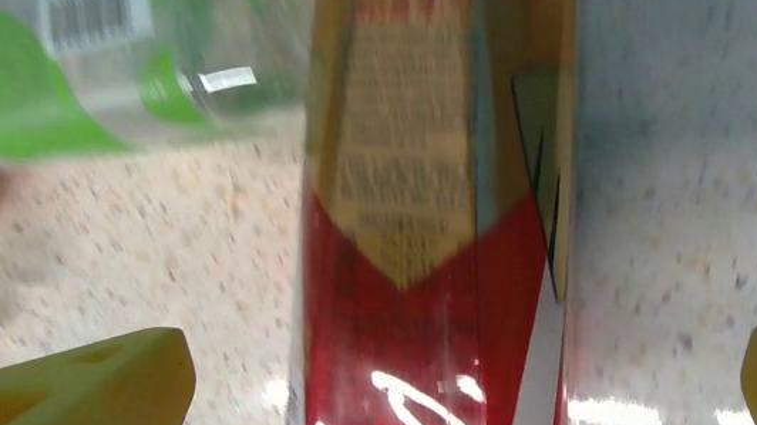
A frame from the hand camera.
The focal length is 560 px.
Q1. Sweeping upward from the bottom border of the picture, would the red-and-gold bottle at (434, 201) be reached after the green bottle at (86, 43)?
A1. no

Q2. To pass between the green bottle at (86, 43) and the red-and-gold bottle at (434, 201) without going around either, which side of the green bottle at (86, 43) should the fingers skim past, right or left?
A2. right

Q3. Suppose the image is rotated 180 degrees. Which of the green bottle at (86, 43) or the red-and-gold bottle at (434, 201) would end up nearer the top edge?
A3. the red-and-gold bottle

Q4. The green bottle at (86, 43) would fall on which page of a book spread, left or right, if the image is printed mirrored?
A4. right

